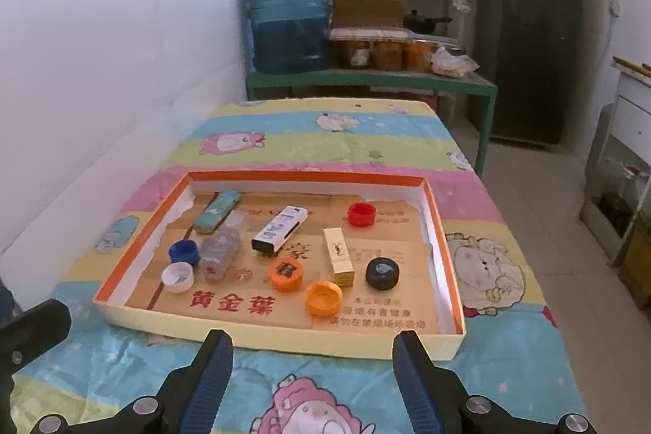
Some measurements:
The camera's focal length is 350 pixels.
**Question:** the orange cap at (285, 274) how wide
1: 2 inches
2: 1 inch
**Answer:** 2

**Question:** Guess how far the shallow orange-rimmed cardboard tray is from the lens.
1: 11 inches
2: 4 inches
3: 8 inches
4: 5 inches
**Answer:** 1

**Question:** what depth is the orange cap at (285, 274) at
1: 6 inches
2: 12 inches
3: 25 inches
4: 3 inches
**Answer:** 2

